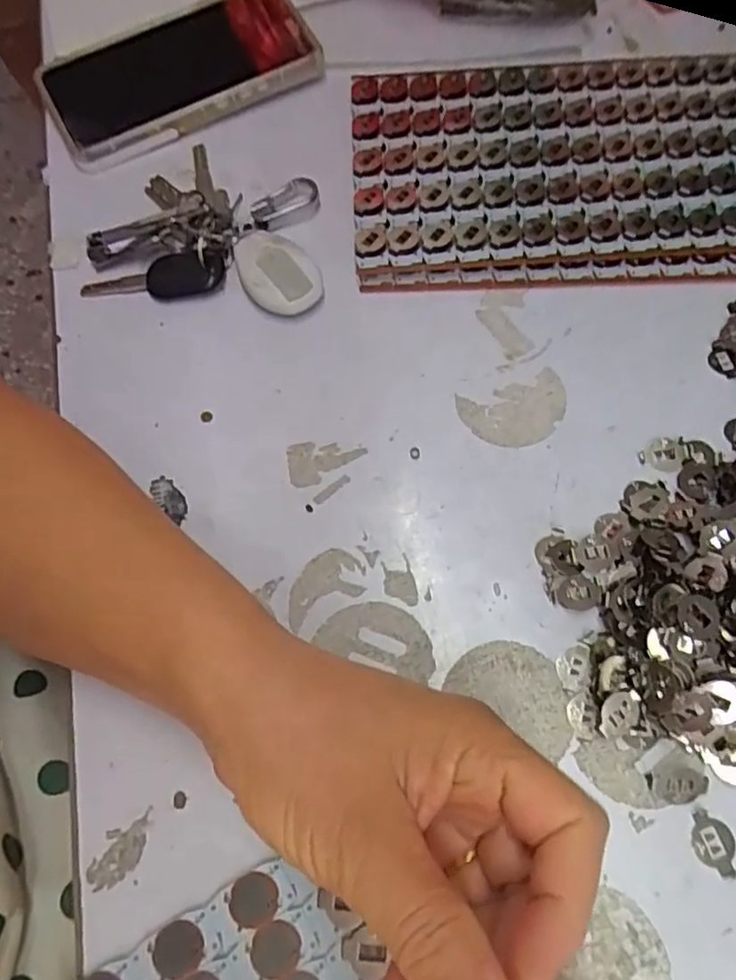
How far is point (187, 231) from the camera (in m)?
0.332
